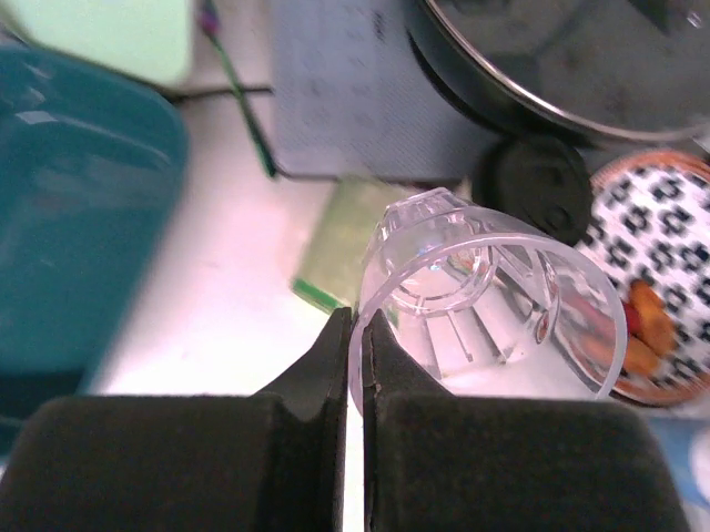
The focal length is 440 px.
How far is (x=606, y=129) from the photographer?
26.7 cm

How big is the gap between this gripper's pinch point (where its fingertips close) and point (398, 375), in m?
0.063

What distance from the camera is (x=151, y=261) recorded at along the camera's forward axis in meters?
0.322

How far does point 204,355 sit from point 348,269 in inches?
4.91

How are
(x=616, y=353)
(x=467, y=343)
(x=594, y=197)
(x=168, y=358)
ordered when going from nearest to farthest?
1. (x=616, y=353)
2. (x=467, y=343)
3. (x=594, y=197)
4. (x=168, y=358)

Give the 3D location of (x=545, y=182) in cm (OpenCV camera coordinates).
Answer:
(11.8, -5.5, 27.4)

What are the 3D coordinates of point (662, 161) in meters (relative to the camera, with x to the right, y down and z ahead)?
(0.248, -0.088, 0.351)

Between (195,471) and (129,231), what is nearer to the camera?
(195,471)

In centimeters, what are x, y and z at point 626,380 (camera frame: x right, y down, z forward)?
(21.8, 9.1, 35.0)

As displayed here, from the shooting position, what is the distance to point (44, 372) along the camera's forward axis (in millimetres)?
286

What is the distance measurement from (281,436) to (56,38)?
0.346m

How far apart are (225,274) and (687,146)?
1.250 feet

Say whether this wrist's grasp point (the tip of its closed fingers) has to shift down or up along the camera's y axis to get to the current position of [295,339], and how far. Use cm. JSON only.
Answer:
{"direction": "down", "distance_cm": 3.6}

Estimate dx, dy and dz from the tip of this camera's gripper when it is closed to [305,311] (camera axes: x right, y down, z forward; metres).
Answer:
(-0.036, 0.016, 0.193)

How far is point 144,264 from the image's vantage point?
317mm

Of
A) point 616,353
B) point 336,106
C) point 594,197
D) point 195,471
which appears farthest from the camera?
point 336,106

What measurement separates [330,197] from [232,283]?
0.101 metres

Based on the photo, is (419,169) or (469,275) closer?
(469,275)

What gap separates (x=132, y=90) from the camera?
282mm

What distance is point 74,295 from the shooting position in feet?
0.988

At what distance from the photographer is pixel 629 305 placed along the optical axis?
0.370 m

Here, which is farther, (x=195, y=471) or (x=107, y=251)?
(x=107, y=251)

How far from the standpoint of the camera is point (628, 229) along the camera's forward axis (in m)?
0.375

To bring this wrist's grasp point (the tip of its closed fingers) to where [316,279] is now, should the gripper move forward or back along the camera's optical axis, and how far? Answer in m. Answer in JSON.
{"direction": "forward", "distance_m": 0.145}

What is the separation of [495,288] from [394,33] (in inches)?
10.65

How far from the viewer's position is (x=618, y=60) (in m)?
0.339

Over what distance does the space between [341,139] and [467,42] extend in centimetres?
11.3
